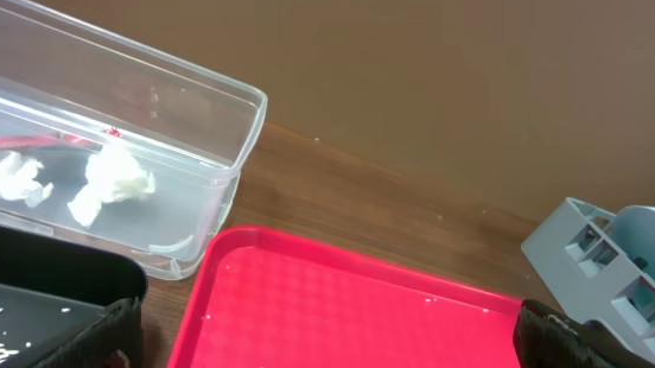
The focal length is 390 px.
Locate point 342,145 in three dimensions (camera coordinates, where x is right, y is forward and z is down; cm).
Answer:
(2.5, 63.9, -6.4)

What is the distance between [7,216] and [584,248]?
61.2 centimetres

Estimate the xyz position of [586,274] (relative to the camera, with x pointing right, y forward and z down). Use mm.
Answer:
(324, 472, 113)

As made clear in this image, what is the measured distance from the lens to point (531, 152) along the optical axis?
63.7 cm

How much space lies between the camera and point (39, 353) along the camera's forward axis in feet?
0.219

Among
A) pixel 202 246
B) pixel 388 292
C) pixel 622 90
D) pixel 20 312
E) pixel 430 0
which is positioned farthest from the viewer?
pixel 622 90

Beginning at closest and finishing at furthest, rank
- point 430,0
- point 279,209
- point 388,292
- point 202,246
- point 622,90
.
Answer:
1. point 202,246
2. point 388,292
3. point 279,209
4. point 430,0
5. point 622,90

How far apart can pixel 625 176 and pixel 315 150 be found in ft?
1.781

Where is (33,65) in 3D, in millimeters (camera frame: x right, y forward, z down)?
(-306, 400, -123)

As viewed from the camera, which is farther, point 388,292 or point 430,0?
point 430,0

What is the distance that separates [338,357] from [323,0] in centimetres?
45.4

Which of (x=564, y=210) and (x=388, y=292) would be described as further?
(x=564, y=210)

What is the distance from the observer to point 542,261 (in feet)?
1.772

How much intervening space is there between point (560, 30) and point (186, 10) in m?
0.531

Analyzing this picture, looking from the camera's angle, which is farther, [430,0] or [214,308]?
[430,0]

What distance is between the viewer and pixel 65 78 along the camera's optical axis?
0.405m

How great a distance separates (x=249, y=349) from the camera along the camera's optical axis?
0.272 m

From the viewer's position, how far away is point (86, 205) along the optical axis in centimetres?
30.2

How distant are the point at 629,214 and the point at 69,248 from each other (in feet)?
1.849

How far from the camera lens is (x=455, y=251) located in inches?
19.97

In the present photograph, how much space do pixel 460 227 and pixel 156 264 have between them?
1.414ft

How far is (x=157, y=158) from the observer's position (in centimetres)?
26.2

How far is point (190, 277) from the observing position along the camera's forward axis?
305mm
